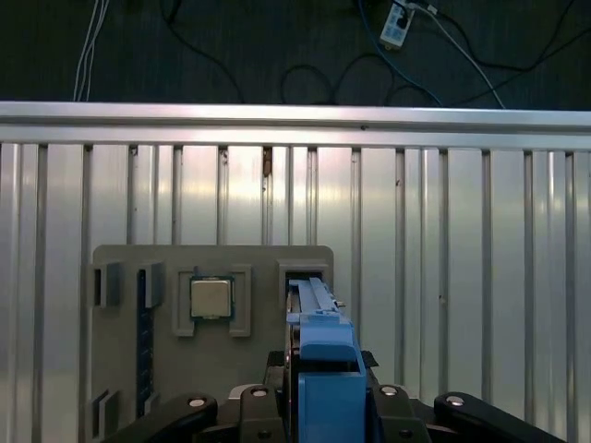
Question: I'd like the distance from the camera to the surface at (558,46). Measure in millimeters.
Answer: 1205 mm.

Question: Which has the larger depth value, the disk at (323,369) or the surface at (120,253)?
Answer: Looks like the surface at (120,253).

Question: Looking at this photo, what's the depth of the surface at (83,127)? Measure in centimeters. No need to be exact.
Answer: Somewhere near 32 cm.

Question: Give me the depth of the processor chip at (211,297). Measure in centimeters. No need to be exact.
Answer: That's 30 cm.

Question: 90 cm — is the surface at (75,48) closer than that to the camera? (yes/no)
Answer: no

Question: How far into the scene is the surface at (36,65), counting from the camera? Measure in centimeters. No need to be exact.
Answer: The camera is 117 cm from the surface at (36,65).

